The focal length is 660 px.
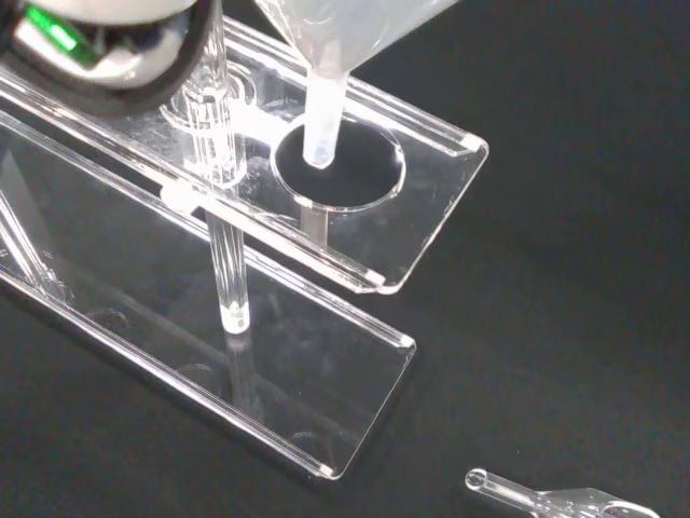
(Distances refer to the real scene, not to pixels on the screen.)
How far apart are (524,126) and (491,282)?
14.8cm

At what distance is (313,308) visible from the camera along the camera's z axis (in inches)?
15.91

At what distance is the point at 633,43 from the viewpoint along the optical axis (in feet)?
1.88

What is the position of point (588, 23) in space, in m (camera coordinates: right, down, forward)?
(0.210, -0.208, 0.582)

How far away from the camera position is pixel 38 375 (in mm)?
369

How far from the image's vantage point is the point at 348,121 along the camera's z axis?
243 mm

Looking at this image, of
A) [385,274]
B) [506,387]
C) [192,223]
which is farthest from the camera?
[192,223]

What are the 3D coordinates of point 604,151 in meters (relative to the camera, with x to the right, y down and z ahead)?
(0.193, -0.082, 0.499)

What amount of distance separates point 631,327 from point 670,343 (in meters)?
0.02

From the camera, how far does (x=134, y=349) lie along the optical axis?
1.250ft

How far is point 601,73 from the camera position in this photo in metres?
0.55

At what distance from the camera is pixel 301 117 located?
0.24m

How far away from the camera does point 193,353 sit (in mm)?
382

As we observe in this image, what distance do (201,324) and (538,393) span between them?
0.20 metres

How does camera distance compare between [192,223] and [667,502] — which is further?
[192,223]

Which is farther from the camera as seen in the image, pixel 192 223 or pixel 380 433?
pixel 192 223

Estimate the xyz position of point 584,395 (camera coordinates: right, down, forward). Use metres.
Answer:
(0.139, 0.080, 0.389)

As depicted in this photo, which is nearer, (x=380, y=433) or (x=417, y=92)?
(x=380, y=433)

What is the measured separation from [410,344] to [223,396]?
11.3 centimetres

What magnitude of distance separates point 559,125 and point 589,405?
0.23 m

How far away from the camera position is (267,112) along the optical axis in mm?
242

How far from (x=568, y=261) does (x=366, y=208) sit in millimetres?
263

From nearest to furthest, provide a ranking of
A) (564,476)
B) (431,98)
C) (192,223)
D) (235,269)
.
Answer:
(235,269) < (564,476) < (192,223) < (431,98)
